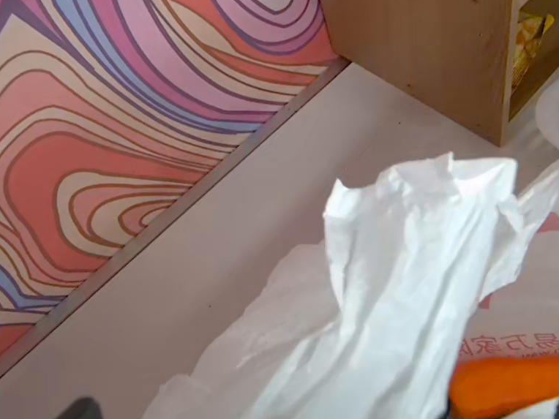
So how far is the surface at (285,164) from the surface at (160,112), in cm? Tell me briefly.
14.9 cm or so.

What is the distance between the camera and the surface at (214,267), in cm? Tell me briefly.
53.5 cm.

how far between the surface at (214,267) and the surface at (44,107)
Report lengths in cm. Tell me briefly.
My estimate is 21.7 cm.

Could you work out the distance between the surface at (503,101) and the surface at (364,118), in cm? Tell me briefly.
It's about 17.1 cm.

Estimate how far from the lens the surface at (66,109) is. Report lengths in cm. Tell me briefly.
Maybe 48.4 cm.

The surface at (364,118) is how far from the camera, in cm? Tell me briefly.
I'd estimate 57.3 cm.

What's the depth of the surface at (160,112) in this frame, in cm? Tell me briefly.
Roughly 54.5 cm from the viewpoint.

does the surface at (285,164) sit closer to the lens than the surface at (503,101) does
Answer yes or no.
No.

